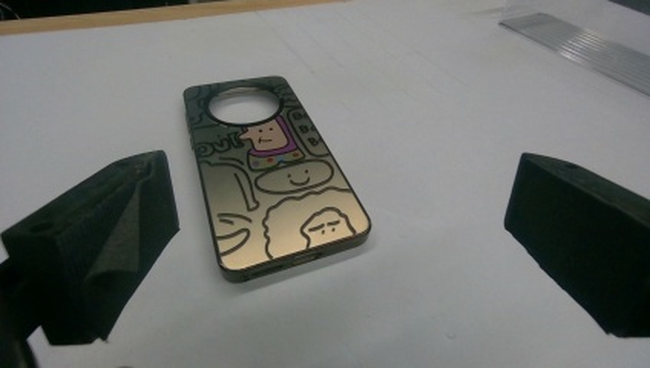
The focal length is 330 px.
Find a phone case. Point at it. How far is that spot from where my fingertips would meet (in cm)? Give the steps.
Where the fingertips would meet: at (340, 169), depth ≈ 10.8 cm
Phone case: at (273, 175), depth ≈ 19.3 cm
Ahead = object depth - fingertip depth = 19.3 - 10.8 = 8.5 cm
Right of the fingertips ≈ -3.5 cm
Down from the fingertips ≈ 0.0 cm
Straight-line distance = √(ahead² + right² + down²) = √(8.5² + (-3.5)² + 0.0²) = 9.2 cm
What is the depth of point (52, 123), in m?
0.228
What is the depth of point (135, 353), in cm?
13.4
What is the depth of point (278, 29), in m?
0.361
